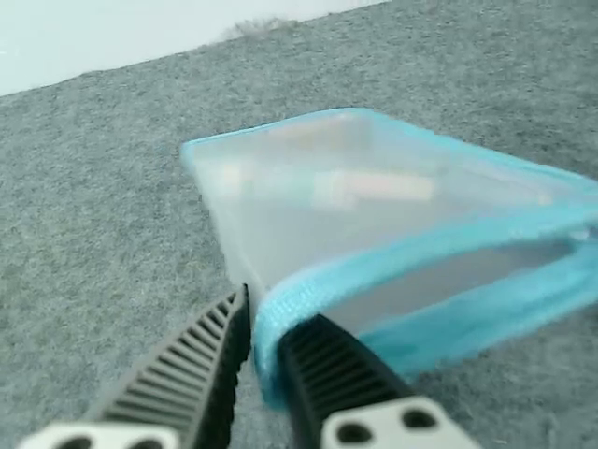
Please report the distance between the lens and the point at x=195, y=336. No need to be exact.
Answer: Roughly 4 inches from the viewpoint.
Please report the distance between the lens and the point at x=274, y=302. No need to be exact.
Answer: Roughly 4 inches from the viewpoint.
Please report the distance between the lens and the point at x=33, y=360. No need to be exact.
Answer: Roughly 9 inches from the viewpoint.
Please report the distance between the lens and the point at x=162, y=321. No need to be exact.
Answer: Roughly 9 inches from the viewpoint.
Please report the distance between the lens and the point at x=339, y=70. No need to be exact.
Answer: Roughly 14 inches from the viewpoint.
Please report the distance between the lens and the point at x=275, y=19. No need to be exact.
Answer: Roughly 16 inches from the viewpoint.
